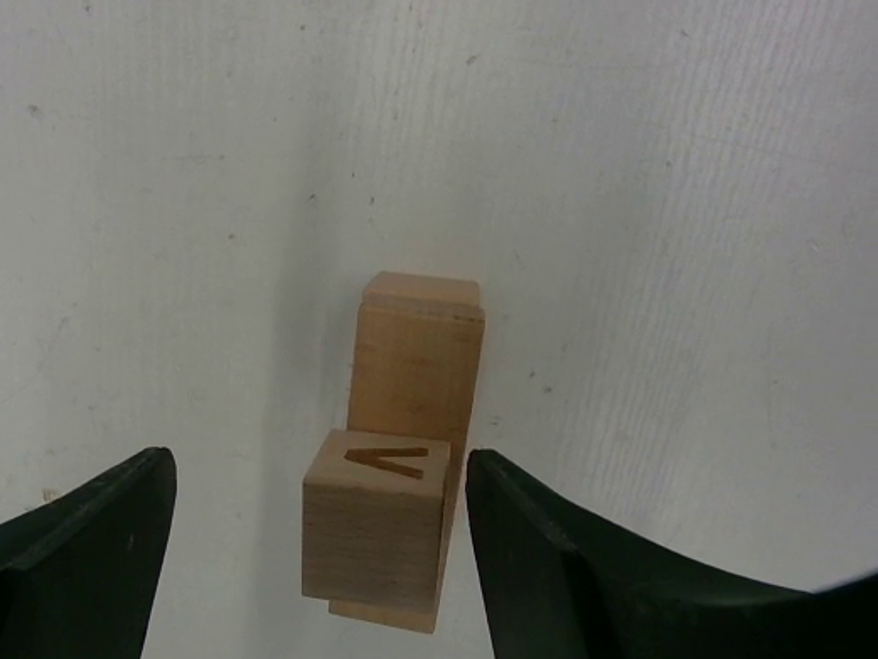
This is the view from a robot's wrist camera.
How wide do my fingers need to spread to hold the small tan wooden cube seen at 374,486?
29 millimeters

